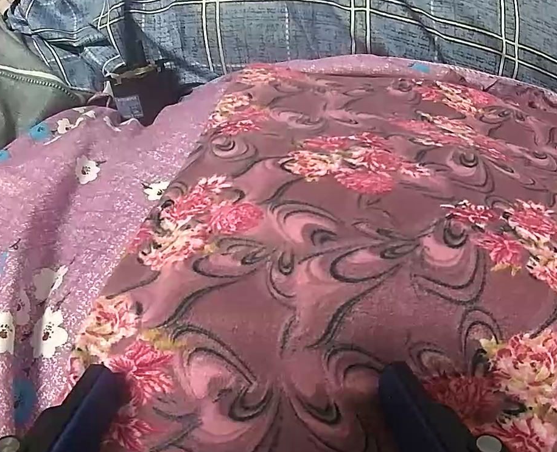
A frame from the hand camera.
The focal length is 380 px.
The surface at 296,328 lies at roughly 11 cm from the camera.
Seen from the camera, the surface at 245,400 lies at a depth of 10 cm.
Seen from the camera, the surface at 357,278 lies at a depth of 12 cm.
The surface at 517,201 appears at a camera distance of 15 cm.
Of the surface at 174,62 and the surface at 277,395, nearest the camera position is the surface at 277,395.
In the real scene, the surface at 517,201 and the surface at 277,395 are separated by 14 cm, point to point.
